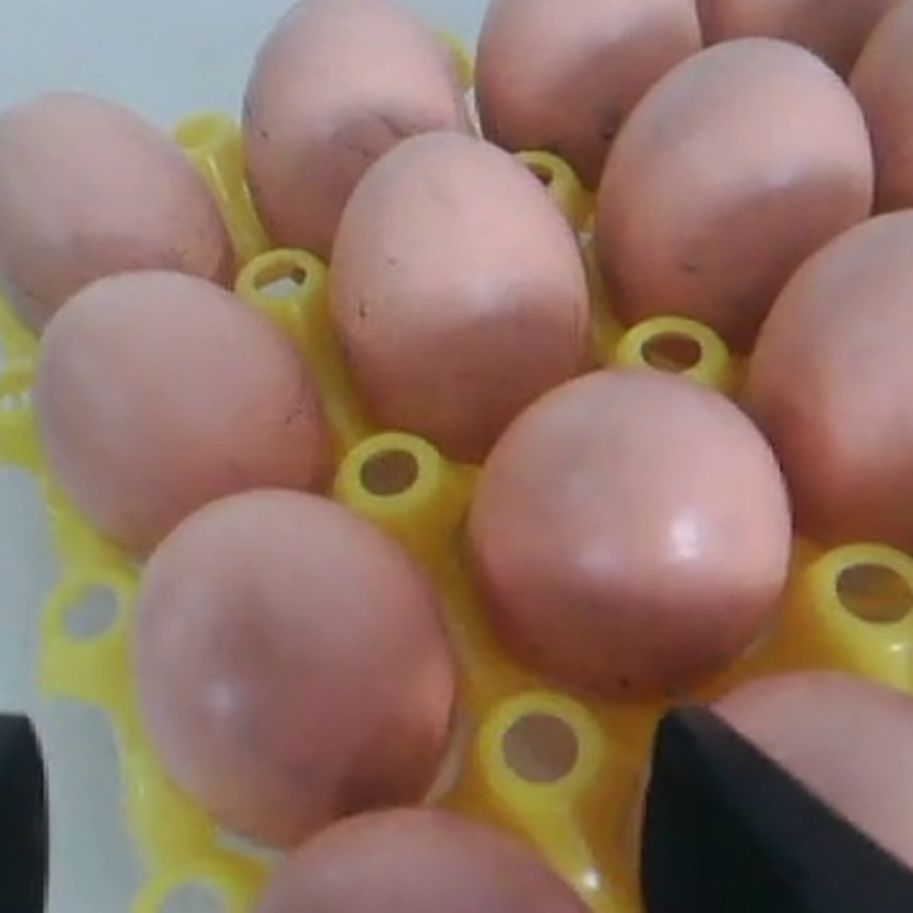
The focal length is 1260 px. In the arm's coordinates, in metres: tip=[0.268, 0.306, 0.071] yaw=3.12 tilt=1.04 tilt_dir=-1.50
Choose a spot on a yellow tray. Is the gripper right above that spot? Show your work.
Yellow tray: pixel (552, 768)
Spot straight below the gripper: (360, 842)
Offset right in the picture ≈ 0.022 m
Offset up in the picture ≈ 0.020 m
Picture right, in the arm's axes = (cos(yaw), sin(yaw)) = (cos(3.12), sin(3.12)) = (-1.000, 0.022)
Picture up, in the arm's axes = (-sin(yaw), cos(yaw)) = (-0.022, -1.000)
Move = offset right * picture right + offset up * picture up = 0.022 * (-1.000, 0.022) + 0.020 * (-0.022, -1.000) = (-0.022, -0.020) m
New position = tip + move = (0.268, 0.306) + (-0.022, -0.020) = (0.246, 0.286) m
Distance to move = sqrt((-0.022)^2 + (-0.020)^2) = 0.030 m
Lined up (within 0.02 m)? 0.030 >= 0.02, so no
